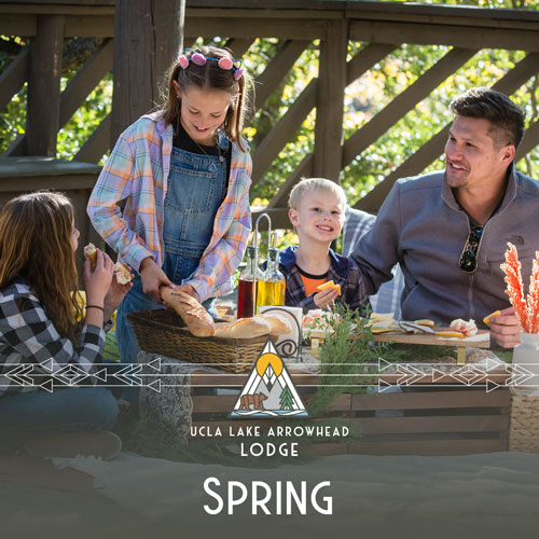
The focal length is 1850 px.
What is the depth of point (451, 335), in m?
5.047
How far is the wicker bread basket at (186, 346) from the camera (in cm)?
463.7
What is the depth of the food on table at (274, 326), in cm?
474.2
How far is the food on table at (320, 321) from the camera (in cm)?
499.2
